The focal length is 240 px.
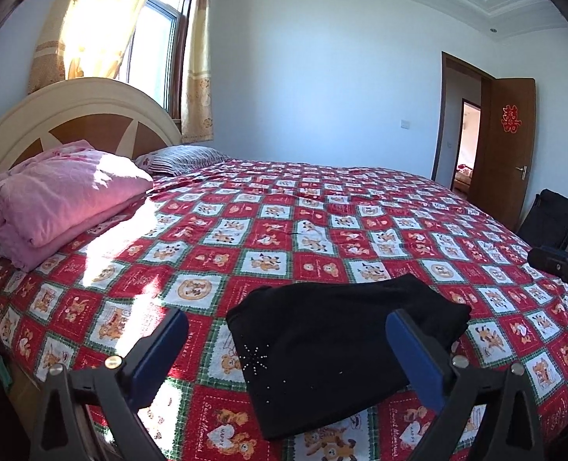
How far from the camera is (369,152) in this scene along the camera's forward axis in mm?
2278

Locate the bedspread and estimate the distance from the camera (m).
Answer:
[254,226], 0.561 m

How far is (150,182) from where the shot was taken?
75.2cm

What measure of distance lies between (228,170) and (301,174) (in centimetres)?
36.9

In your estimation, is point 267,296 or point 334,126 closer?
point 267,296

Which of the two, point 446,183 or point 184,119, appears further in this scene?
point 446,183

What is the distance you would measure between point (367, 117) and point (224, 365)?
2.48m

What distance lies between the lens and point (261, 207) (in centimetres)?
66.9

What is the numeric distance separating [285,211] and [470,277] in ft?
1.61

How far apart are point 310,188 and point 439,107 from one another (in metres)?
2.27

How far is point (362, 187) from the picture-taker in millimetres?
1030

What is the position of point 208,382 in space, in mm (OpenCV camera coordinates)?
(-80, 159, 206)

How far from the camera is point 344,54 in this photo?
6.151 ft

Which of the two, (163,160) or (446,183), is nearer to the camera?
(163,160)

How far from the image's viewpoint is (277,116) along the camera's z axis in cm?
219.9

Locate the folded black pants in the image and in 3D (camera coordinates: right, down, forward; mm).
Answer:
[332, 351], at (49, 121, 215)

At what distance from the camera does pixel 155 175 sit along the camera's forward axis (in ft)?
3.53

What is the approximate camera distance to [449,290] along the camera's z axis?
1.148 feet

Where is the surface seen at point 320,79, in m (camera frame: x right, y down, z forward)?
(0.355, -1.502, 2.017)
